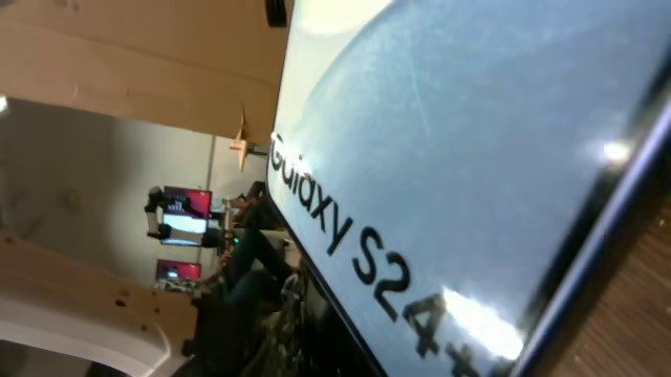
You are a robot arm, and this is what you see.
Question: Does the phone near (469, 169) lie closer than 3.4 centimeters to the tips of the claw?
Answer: Nope

